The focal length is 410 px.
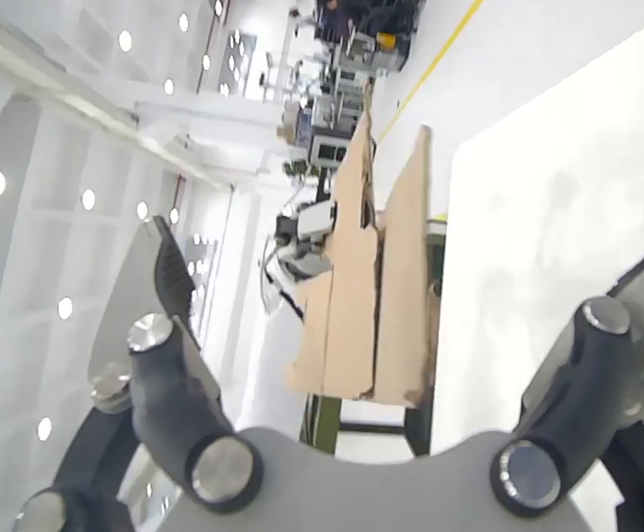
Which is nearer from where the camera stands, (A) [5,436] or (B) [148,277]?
(B) [148,277]

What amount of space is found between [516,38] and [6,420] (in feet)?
20.671

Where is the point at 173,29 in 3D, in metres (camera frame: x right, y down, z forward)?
(-2.427, -3.713, 6.176)

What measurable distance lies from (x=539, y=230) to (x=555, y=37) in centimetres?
149.6

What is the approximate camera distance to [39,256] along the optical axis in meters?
5.291

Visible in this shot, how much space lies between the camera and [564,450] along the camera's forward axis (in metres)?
0.062

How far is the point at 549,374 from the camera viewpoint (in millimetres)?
73

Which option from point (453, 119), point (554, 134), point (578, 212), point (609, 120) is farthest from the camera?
point (453, 119)

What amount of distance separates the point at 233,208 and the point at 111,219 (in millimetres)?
1803

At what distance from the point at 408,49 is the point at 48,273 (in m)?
5.106

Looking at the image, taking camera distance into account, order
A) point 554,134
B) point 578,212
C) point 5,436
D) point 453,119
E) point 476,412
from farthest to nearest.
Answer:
point 5,436, point 453,119, point 476,412, point 554,134, point 578,212

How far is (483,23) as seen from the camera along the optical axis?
2.205 meters

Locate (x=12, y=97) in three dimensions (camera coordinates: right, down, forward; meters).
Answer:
(-3.406, -1.825, 4.531)

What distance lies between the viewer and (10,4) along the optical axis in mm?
3771

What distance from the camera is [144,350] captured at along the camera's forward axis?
83mm

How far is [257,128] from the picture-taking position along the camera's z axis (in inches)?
228.57

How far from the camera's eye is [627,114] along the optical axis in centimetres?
31.0

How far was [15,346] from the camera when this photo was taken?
5.173 m

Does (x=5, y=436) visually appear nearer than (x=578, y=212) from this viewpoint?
No

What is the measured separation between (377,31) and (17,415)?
5.948 m

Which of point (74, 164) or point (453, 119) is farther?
point (74, 164)

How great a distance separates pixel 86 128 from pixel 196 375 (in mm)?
6560

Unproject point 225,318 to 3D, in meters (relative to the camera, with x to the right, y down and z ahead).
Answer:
(-1.577, 0.810, 7.096)
